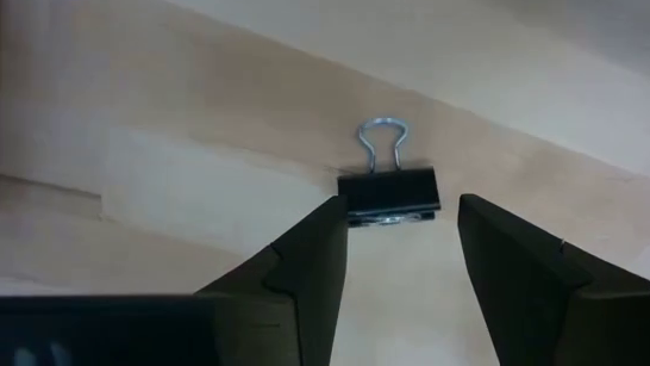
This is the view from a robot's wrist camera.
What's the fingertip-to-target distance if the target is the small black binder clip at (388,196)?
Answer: 20mm
